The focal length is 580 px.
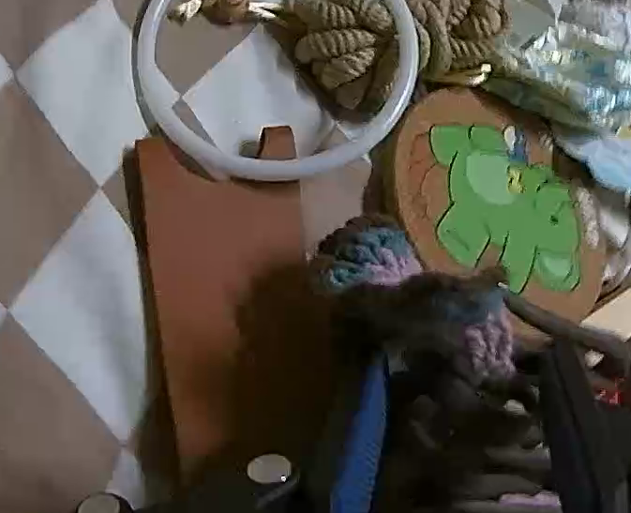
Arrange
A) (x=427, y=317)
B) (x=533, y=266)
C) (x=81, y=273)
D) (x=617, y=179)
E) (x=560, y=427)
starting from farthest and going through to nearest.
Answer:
1. (x=617, y=179)
2. (x=533, y=266)
3. (x=81, y=273)
4. (x=427, y=317)
5. (x=560, y=427)

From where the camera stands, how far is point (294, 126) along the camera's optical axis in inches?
6.45

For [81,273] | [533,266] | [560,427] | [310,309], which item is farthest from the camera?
[533,266]

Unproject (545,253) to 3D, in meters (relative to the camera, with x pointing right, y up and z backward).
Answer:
(0.075, 0.000, -0.179)

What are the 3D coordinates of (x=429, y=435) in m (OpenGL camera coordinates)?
(0.021, -0.036, -0.109)

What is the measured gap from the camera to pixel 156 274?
133 millimetres

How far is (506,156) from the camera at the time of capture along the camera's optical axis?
18.5cm

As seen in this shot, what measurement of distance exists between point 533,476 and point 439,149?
0.108 m

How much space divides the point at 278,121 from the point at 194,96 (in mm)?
26

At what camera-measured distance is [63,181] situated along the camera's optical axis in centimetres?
13.0

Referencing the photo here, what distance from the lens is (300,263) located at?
0.151 m

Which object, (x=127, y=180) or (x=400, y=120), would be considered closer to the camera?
(x=127, y=180)

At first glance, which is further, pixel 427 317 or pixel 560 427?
pixel 427 317

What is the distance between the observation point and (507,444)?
4.08 inches

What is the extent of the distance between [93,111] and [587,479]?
0.441 ft

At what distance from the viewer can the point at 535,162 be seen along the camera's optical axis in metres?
0.190

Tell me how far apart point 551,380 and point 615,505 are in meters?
0.032

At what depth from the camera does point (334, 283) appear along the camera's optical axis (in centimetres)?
12.6

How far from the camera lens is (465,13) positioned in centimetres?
16.5

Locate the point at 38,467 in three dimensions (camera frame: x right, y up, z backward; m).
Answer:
(-0.063, -0.046, -0.111)

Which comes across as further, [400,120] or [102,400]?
[400,120]

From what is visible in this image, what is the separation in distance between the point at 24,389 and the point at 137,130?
0.069 meters

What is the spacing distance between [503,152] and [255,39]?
0.091 metres
